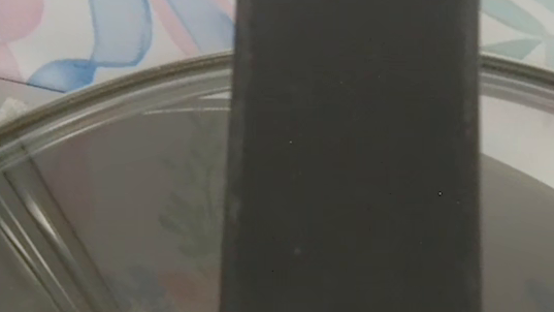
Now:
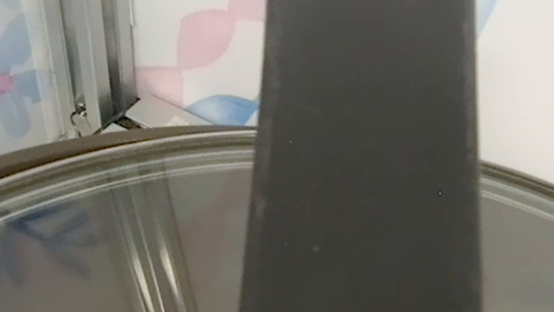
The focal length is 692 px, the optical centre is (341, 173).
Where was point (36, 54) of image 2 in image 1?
out of view
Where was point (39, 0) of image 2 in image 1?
out of view
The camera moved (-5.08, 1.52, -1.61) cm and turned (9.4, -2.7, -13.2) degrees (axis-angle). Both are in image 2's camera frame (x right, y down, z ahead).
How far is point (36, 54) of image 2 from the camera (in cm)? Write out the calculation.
Same point in image 1: out of view, so can't triangulate
Estimated depth ≈ 35.9 cm
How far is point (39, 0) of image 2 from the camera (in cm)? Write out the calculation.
Same point in image 1: out of view, so can't triangulate
Estimated depth ≈ 34.1 cm
